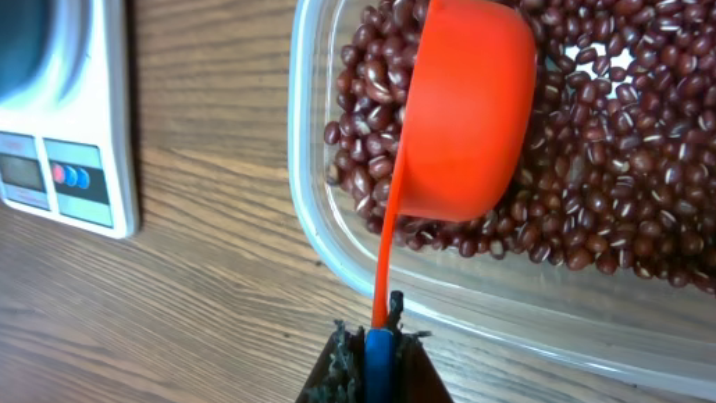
I want to know how far the point at column 132, row 332 is from the camera. I need it in m.

~0.337 meters

is the point at column 99, row 313 more distant from the lens than the point at column 698, row 114
Answer yes or no.

Yes

Of the point at column 199, row 355 and the point at column 104, row 295, which lies nearer to the camera?

The point at column 199, row 355

The point at column 544, row 338 is how far from the camera, in m?

~0.120 meters

does the camera sit more than 0.2 meters from the point at column 234, row 274
Answer yes or no.

Yes

